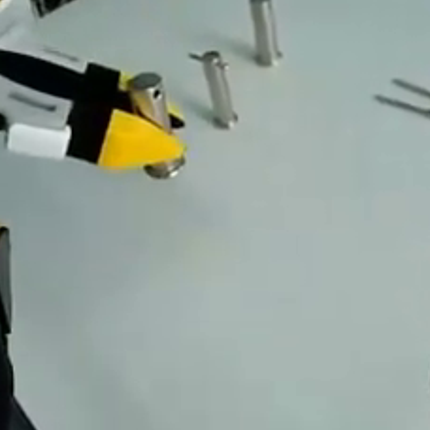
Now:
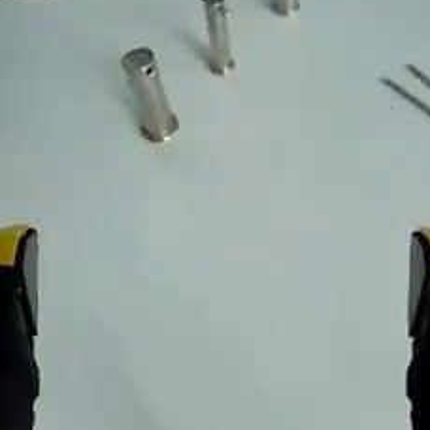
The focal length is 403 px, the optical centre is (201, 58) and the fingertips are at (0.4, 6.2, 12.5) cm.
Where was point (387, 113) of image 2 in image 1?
[384, 124]
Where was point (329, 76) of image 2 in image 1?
[325, 106]
